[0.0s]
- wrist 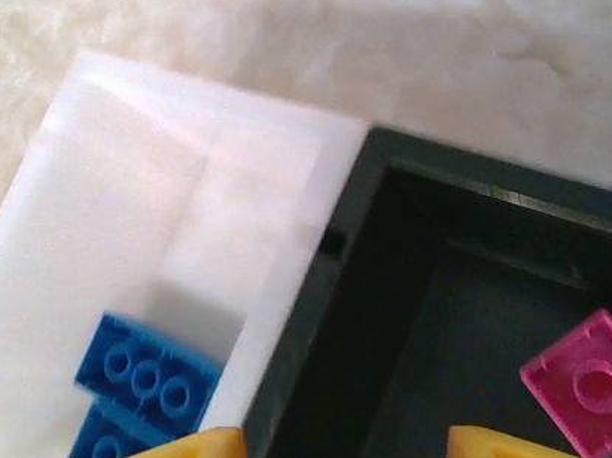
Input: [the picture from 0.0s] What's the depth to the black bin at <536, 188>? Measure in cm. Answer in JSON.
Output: {"estimate_cm": 13}
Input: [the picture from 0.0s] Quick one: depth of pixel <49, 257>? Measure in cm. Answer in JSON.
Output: {"estimate_cm": 22}
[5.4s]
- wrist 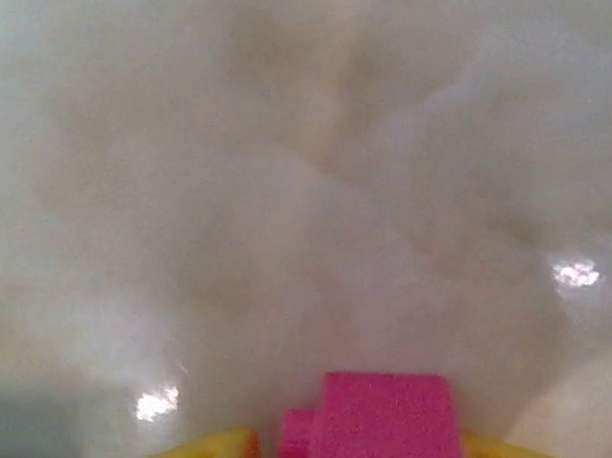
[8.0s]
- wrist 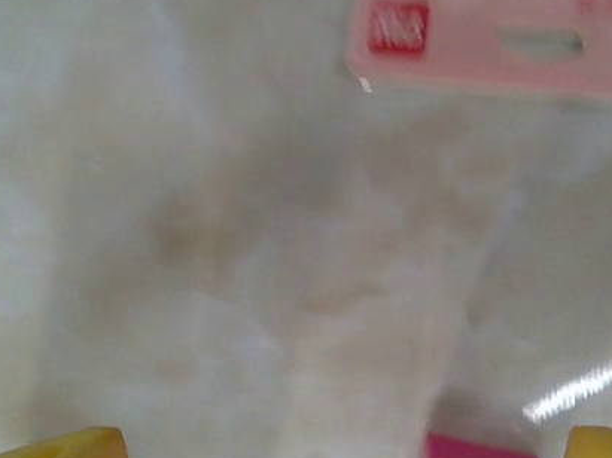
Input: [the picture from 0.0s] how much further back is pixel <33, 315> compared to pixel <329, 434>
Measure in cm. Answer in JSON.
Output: {"estimate_cm": 5}
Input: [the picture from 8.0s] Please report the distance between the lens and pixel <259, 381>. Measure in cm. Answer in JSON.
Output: {"estimate_cm": 17}
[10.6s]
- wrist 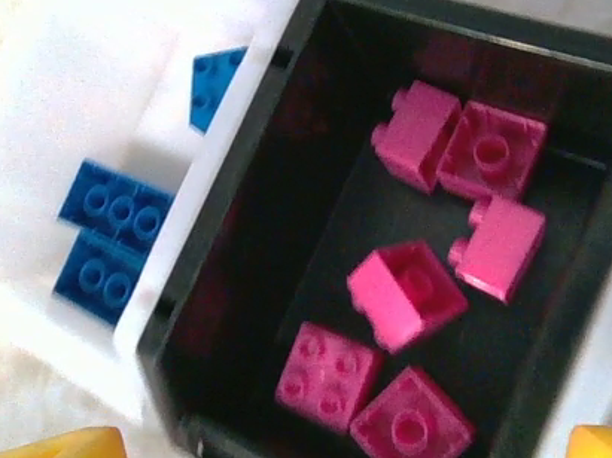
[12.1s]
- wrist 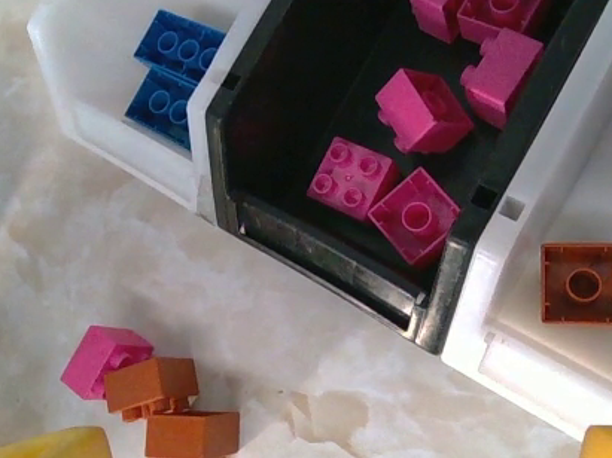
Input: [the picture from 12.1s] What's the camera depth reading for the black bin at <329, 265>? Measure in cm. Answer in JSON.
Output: {"estimate_cm": 25}
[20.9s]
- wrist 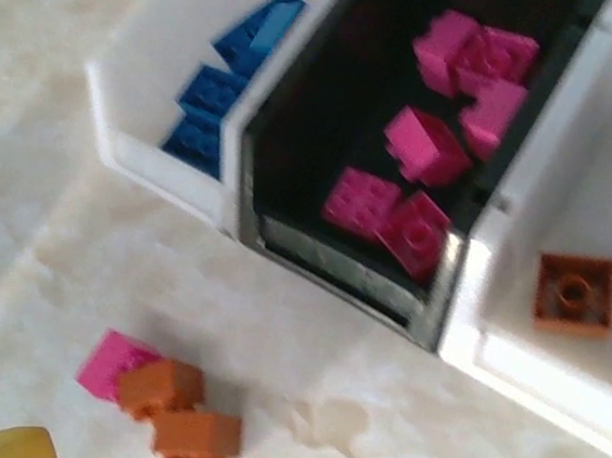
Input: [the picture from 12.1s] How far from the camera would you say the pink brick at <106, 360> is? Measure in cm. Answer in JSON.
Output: {"estimate_cm": 29}
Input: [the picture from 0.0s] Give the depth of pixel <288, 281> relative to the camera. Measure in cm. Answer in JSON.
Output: {"estimate_cm": 16}
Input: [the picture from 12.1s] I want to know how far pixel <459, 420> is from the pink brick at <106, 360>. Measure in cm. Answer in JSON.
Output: {"estimate_cm": 17}
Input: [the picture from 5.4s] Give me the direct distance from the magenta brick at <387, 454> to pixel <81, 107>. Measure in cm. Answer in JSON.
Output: {"estimate_cm": 6}
